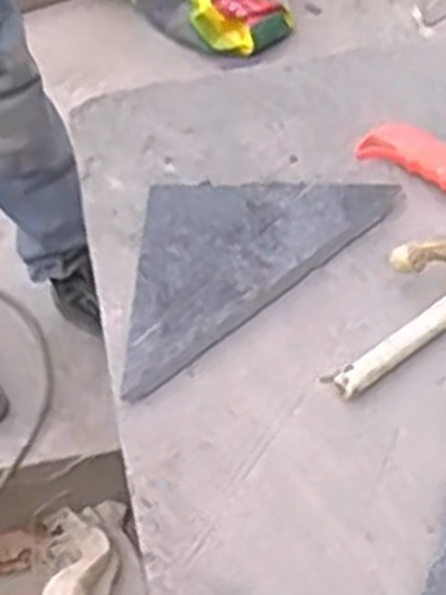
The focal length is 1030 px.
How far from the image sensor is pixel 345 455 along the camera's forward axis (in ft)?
2.499

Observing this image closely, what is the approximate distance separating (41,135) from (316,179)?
389 millimetres

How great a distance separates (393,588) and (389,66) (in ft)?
1.738

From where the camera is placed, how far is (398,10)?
2.031 metres

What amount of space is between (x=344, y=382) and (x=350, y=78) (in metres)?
0.341

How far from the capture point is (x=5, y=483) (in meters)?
1.467

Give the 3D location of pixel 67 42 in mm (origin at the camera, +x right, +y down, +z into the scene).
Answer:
(-280, -460, 2028)

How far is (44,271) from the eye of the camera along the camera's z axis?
1444 mm

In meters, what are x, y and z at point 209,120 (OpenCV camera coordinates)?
(-0.011, -0.159, 0.985)

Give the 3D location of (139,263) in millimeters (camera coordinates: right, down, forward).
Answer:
(-68, -26, 870)

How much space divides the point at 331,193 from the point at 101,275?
20.8 cm

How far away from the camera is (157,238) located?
0.876 metres

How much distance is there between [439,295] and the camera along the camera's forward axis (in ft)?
2.700

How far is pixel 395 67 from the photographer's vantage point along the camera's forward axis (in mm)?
1006

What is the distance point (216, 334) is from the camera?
2.702 ft

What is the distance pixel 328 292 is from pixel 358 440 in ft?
0.448

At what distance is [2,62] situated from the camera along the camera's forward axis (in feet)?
3.737

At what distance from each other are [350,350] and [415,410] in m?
0.072
